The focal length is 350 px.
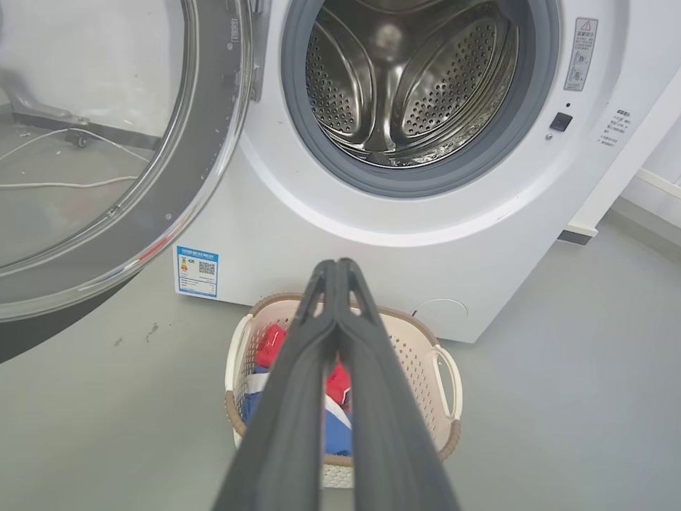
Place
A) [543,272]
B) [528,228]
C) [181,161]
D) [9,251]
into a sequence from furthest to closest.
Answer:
[543,272] > [528,228] > [181,161] > [9,251]

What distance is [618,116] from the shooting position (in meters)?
0.42

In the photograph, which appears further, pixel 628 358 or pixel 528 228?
pixel 628 358

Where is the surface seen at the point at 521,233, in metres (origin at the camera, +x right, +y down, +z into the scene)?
(0.291, -0.036, 0.544)

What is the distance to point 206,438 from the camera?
51.3 cm

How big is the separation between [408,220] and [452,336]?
30.4cm

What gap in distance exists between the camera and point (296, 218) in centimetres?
54.1

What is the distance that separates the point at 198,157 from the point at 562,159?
47.9cm

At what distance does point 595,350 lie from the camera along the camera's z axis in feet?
2.79

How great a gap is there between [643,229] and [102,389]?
2.05m

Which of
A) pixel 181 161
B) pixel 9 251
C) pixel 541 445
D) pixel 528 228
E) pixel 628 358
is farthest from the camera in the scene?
pixel 628 358

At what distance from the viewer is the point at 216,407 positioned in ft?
1.79

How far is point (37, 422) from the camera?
1.566ft

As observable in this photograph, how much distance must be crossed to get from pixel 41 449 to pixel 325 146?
0.56 m

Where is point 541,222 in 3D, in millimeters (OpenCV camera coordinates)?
(316, -52, 531)

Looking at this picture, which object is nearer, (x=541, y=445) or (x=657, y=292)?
(x=541, y=445)

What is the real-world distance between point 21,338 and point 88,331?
35.8 cm

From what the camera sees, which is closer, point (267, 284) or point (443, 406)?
point (443, 406)

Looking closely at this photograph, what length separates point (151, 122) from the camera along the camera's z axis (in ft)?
0.99

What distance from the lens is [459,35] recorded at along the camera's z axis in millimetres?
711

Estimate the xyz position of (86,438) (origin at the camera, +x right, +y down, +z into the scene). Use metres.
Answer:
(-0.348, 0.252, 0.477)

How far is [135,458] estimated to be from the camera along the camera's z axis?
47.4 centimetres

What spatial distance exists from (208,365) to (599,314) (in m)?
1.05
